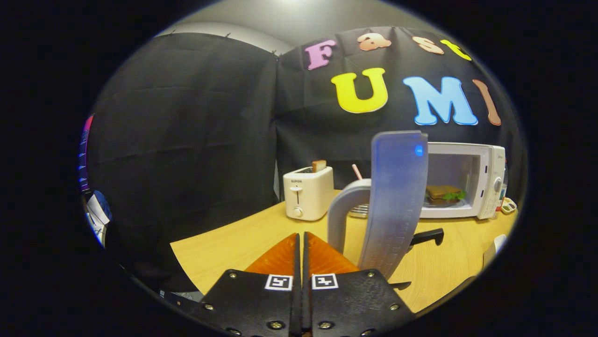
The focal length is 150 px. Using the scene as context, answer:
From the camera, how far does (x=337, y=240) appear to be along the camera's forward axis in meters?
0.140

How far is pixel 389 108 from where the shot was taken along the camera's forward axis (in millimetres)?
576

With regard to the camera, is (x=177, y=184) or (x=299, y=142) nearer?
(x=177, y=184)

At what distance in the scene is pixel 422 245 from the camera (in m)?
0.231

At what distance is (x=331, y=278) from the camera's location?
65mm

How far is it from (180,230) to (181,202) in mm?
171

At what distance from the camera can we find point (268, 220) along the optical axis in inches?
18.44

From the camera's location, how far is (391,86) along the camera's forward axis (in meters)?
0.535

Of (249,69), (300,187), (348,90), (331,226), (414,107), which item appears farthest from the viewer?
(249,69)

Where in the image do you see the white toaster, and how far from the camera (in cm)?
(308, 192), 42.5 cm

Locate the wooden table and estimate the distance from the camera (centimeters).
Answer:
(243, 234), 37.3 centimeters

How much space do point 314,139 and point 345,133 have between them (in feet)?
0.626

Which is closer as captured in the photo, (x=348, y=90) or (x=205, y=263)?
(x=205, y=263)

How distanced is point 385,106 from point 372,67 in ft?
0.975

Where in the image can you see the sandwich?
(444, 194)

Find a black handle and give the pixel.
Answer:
(428, 236)

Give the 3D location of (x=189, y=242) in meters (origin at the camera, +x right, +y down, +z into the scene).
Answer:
(-0.311, 0.213, 0.292)

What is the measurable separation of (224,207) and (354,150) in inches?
30.20

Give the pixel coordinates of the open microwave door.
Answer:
[397,201]

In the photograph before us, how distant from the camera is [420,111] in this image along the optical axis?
0.480 metres

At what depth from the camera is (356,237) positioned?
0.325m

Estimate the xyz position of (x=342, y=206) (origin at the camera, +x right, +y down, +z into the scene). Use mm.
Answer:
(35, 32, 132)
